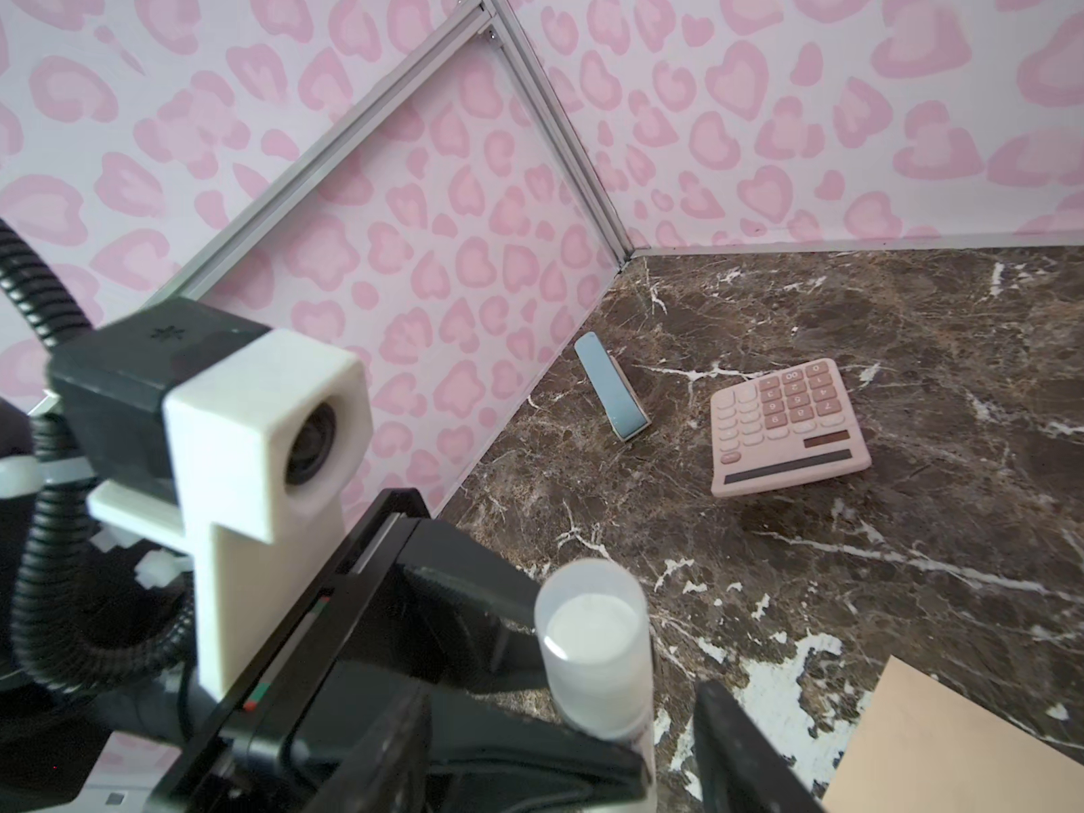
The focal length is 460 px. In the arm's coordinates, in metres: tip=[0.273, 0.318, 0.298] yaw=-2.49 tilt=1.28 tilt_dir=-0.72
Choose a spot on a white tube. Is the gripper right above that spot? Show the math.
White tube: at (591, 605)
Spot straight below the gripper: (553, 668)
Offset right in the picture ≈ 0.010 m
Offset up in the picture ≈ 0.010 m
Picture right, in the arm's axes = (cos(yaw), sin(yaw)) = (cos(-2.49), sin(-2.49)) = (-0.795, -0.606)
Picture up, in the arm's axes = (-sin(yaw), cos(yaw)) = (0.606, -0.795)
Move = offset right × picture right + offset up × picture up = 0.010 × (-0.795, -0.606) + 0.010 × (0.606, -0.795) = (-0.002, -0.014) m
Goal = tip + move = (0.273, 0.318) + (-0.002, -0.014) = (0.271, 0.304) m
Length of the move = √((-0.002)² + (-0.014)²) = 0.014 m
Lined up (within 0.02 m)? 0.014 < 0.02, so yes
